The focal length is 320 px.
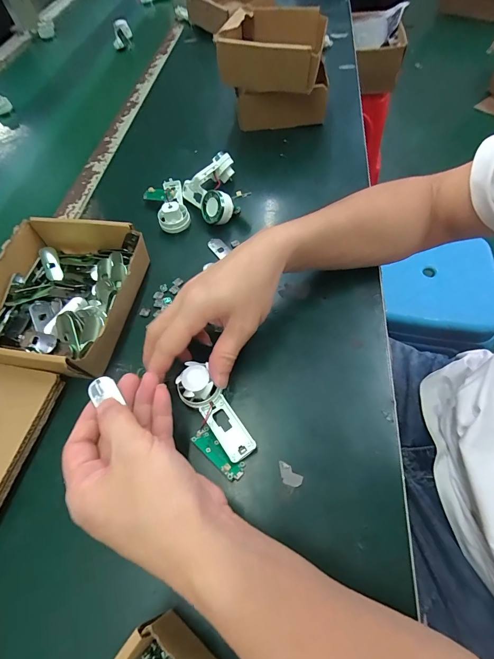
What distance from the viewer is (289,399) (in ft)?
1.02

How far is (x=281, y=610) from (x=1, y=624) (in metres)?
0.23

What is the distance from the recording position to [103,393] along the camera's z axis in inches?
9.45

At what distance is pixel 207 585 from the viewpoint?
156mm

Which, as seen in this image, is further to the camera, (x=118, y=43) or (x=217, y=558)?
(x=118, y=43)

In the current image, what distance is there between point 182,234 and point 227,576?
0.36 meters

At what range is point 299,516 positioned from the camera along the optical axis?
0.26 meters

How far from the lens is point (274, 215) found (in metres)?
0.59

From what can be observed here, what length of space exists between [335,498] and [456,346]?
1.821ft

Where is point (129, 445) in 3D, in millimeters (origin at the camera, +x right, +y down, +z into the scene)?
(-68, 67, 188)

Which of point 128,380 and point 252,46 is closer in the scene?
point 128,380

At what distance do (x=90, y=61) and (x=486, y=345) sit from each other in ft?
3.67

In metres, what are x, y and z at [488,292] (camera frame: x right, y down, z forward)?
(0.500, -0.077, 0.669)

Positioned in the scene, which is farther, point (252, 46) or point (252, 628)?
point (252, 46)

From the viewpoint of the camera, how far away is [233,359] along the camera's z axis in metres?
0.28

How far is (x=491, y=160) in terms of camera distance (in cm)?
27.6

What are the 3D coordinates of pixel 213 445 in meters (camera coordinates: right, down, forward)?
(-0.029, 0.099, 0.277)

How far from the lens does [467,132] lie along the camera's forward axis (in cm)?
194.6

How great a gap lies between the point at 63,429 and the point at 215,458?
5.79 inches

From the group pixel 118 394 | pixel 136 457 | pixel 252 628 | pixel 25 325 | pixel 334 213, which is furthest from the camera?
pixel 25 325

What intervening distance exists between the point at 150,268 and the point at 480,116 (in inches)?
97.26

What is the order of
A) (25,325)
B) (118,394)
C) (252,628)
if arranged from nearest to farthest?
(252,628)
(118,394)
(25,325)

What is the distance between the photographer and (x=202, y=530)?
168 millimetres
